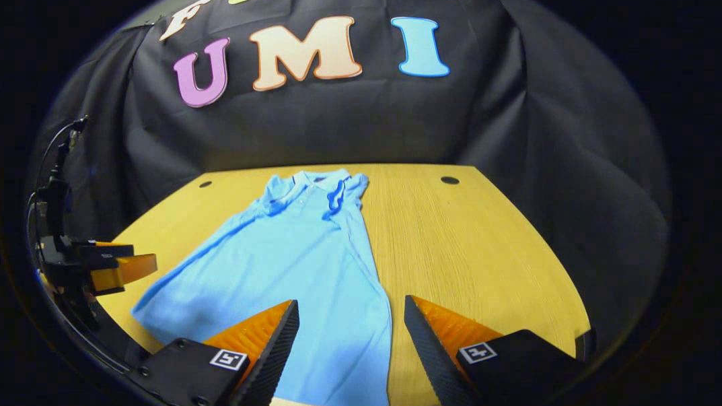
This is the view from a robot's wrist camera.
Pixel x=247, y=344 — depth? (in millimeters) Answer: 72 millimeters.
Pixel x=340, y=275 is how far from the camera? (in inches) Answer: 11.4 inches.
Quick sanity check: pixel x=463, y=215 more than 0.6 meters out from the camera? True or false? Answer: False.
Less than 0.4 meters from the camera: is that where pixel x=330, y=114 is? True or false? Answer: False.
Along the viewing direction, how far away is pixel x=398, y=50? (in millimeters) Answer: 508 millimeters.
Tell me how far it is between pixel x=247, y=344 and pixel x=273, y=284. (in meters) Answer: 0.216 meters.
